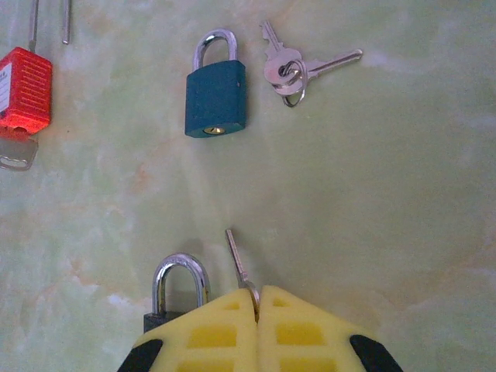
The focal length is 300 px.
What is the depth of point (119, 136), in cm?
15.2
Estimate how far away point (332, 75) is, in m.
0.10
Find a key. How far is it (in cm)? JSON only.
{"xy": [280, 56], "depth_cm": 10.8}
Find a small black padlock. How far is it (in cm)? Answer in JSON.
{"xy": [159, 317], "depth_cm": 11.1}
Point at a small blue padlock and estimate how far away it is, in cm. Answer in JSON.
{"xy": [215, 85], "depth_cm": 11.0}
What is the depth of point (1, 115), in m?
0.17
